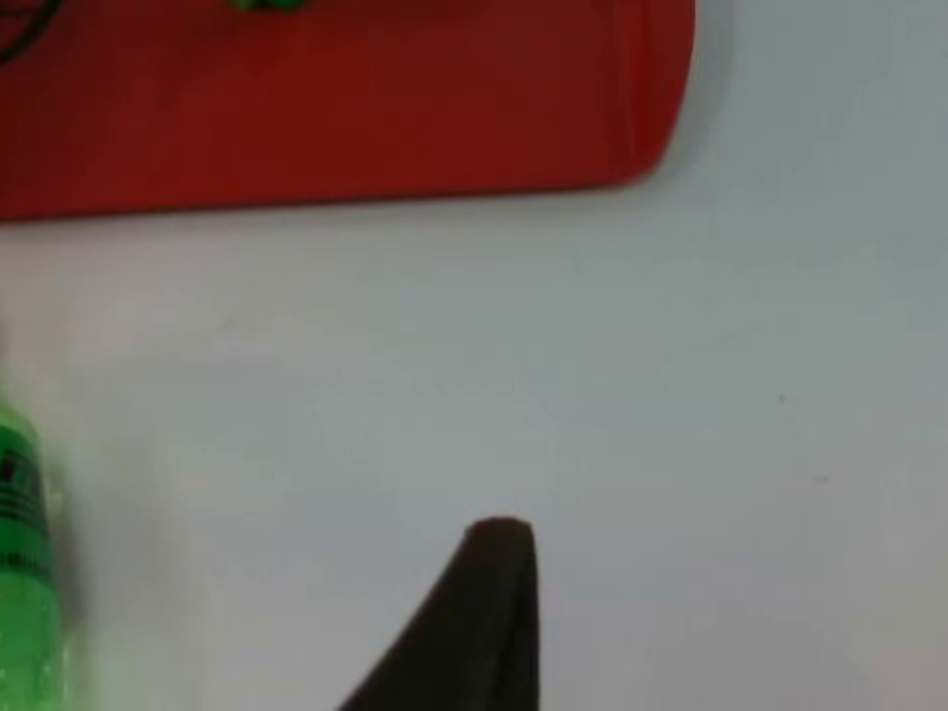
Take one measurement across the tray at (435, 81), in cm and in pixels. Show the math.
Real span ≈ 32.9 cm
Edges: (30, 47), (697, 9)
Apparent span = √((697 − 30)² + (47 − 9)²) = 668 px
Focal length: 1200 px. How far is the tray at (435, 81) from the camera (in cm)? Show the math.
Distance from the camera = focal length × real span / apparent span = 1200 × 32.9 / 668 = 59.1 cm
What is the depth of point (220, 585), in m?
0.419
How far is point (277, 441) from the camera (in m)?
0.455
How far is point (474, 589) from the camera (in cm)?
9.9
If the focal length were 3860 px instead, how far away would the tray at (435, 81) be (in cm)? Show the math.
Distance from the camera = focal length × real span / apparent span = 3860 × 32.9 / 668 = 190.1 cm
